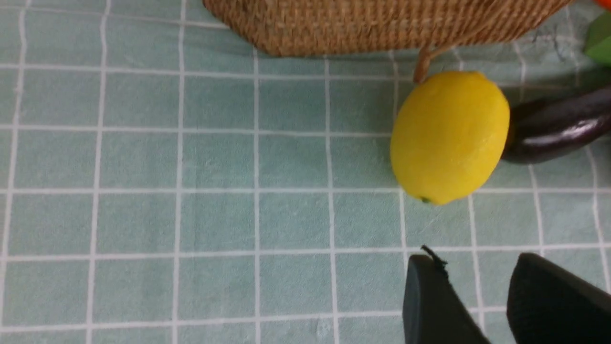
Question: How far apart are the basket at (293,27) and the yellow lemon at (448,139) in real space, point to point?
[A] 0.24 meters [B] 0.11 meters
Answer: B

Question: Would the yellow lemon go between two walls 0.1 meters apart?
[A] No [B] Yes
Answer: B

